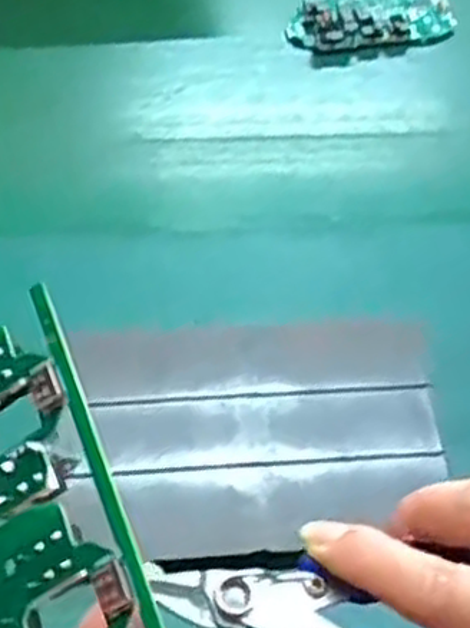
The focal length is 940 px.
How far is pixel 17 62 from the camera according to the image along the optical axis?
1.769 feet

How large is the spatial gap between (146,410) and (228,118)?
7.51 inches

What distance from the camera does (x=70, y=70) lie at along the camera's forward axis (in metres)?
0.53

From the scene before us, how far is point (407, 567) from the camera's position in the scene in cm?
24.3

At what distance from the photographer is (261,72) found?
52.2 centimetres

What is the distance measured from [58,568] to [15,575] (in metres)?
0.01

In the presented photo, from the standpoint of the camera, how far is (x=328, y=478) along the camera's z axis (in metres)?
0.36

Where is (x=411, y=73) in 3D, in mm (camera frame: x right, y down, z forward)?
(99, -135, 527)

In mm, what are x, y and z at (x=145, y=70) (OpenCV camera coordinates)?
(-50, -137, 525)

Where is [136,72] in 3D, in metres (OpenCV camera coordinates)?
(-0.055, -0.136, 0.525)

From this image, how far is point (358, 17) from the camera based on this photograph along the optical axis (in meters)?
0.53

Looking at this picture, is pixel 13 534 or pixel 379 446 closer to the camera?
pixel 13 534

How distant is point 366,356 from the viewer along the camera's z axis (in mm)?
384

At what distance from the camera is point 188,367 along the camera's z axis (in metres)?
0.39

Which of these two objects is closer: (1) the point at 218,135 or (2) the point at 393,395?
(2) the point at 393,395

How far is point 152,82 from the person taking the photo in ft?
1.70

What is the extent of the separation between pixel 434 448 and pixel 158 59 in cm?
27.8

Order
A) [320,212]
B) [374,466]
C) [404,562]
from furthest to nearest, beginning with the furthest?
[320,212] > [374,466] > [404,562]

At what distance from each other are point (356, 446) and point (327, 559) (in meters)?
0.12

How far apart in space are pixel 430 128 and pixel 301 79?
0.08 metres

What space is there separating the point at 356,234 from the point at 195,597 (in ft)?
0.76

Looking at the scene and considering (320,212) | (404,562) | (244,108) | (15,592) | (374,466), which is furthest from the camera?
(244,108)

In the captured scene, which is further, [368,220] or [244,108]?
[244,108]
